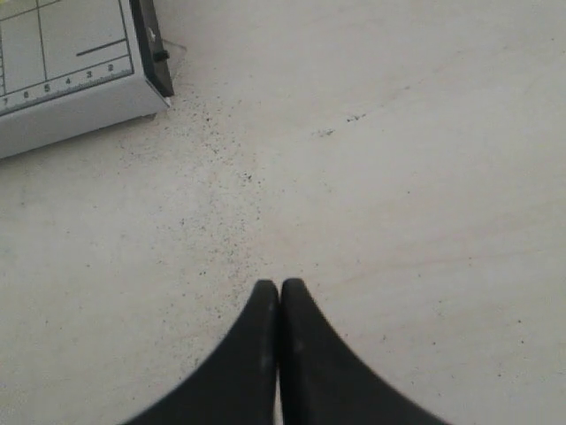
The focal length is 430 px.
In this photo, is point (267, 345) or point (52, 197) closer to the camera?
point (267, 345)

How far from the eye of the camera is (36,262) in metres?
0.22

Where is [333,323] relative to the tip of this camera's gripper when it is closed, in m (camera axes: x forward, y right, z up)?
(0.068, 0.023, -0.024)

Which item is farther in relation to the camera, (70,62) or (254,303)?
(70,62)

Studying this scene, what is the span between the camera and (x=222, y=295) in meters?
0.20

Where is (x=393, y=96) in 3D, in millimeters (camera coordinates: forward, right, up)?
(209, 53, 46)

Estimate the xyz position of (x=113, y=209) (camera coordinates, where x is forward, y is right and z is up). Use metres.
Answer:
(0.216, -0.083, -0.008)

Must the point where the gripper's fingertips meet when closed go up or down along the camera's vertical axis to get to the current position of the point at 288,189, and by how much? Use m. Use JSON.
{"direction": "up", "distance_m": 0.034}

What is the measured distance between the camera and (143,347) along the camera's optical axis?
0.20 metres

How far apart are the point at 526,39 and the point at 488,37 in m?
0.02

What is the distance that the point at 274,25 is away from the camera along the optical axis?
228mm

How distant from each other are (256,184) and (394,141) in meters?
0.07

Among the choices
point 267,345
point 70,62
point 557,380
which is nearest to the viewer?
point 267,345

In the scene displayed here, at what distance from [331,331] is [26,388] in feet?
0.59

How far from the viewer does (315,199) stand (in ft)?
0.67

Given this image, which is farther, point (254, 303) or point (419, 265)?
point (419, 265)

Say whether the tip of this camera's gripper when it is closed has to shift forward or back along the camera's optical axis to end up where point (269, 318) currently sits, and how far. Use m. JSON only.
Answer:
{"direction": "back", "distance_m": 0.027}

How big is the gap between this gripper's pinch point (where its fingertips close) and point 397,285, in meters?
0.09

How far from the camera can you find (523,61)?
0.666 ft

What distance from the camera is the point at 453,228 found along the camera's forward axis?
0.19 metres

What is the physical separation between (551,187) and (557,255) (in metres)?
0.03

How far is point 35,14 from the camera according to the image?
0.673 feet

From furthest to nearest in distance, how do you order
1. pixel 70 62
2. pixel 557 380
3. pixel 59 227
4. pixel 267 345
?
pixel 59 227, pixel 70 62, pixel 557 380, pixel 267 345

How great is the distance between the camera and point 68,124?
210mm

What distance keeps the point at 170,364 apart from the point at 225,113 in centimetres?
12.0

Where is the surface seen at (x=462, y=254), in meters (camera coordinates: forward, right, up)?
(0.187, 0.077, -0.026)

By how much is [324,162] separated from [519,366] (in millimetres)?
116
